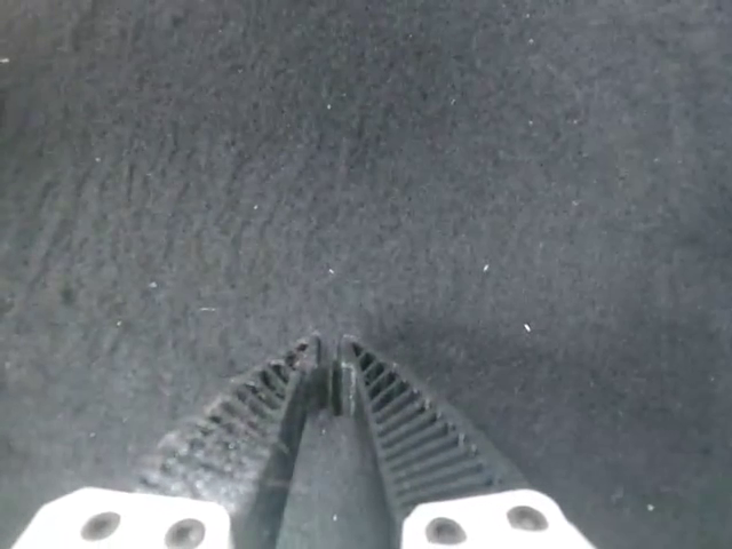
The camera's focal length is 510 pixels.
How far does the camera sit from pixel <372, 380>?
I'd estimate 11.9 centimetres.

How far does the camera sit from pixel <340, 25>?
I'd estimate 14.9 centimetres.

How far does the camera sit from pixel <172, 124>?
I'd estimate 15.0 centimetres.

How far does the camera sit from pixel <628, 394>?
I'd estimate 13.6 centimetres.

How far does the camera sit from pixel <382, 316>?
I'd estimate 13.8 centimetres.

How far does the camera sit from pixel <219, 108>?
I'd estimate 15.0 centimetres.

